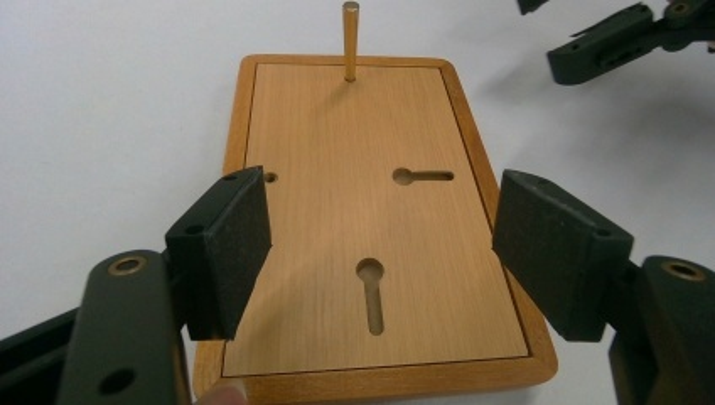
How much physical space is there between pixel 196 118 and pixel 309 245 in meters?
0.110

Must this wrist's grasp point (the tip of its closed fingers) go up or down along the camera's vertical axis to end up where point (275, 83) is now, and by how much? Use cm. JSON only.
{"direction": "up", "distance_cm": 5.7}

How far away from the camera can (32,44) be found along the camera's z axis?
221 mm

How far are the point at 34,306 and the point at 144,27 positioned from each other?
18.7cm

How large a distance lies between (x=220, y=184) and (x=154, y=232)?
0.291 feet

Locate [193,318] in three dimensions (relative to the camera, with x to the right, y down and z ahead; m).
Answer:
(-0.035, 0.024, 0.077)

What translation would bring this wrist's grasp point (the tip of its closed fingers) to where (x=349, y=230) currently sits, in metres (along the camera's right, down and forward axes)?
(-0.008, 0.016, 0.038)

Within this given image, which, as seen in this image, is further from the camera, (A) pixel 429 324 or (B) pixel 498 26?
(B) pixel 498 26

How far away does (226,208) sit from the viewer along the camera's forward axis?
0.081 metres

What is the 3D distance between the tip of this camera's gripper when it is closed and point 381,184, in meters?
0.052

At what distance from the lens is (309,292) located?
0.130 meters

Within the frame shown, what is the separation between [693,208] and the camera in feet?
0.635

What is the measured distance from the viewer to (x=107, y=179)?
173 millimetres

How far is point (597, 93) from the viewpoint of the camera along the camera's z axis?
9.51 inches

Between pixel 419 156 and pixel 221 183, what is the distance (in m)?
0.101

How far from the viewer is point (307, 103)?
183mm

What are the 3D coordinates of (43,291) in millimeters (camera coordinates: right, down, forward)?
(-123, 34, 142)

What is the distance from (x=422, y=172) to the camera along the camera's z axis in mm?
165

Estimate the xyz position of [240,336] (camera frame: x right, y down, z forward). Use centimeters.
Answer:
(-3.9, 4.4, 12.1)

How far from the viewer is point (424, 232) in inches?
5.81

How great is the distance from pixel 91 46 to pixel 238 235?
8.77 inches

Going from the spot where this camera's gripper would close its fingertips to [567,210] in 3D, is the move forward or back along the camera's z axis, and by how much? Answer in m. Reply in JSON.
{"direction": "back", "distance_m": 0.030}

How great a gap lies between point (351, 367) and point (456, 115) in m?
0.131

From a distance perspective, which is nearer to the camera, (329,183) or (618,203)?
(329,183)

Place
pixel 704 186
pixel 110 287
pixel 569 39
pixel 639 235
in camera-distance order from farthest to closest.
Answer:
pixel 569 39 → pixel 704 186 → pixel 639 235 → pixel 110 287

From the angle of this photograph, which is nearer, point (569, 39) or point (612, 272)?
point (612, 272)

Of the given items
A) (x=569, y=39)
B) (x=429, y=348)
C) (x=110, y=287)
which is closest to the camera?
(x=110, y=287)
